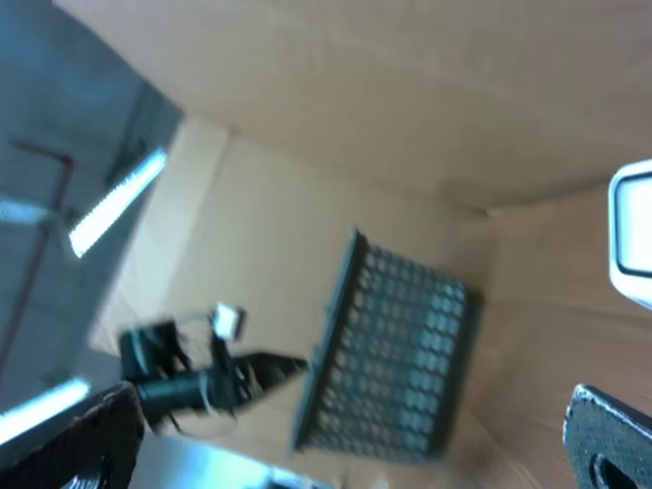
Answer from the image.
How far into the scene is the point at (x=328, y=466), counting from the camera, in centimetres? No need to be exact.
115
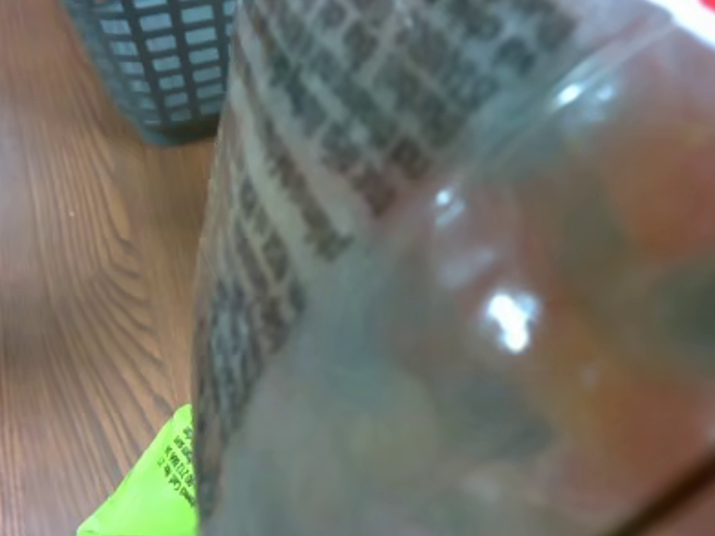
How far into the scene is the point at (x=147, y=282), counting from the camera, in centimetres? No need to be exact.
57
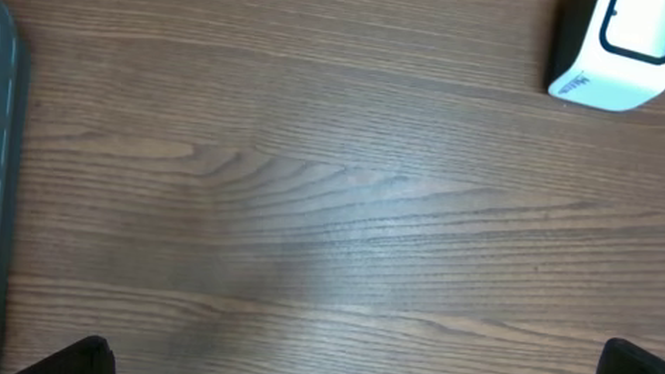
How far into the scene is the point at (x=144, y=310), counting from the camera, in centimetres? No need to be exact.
38
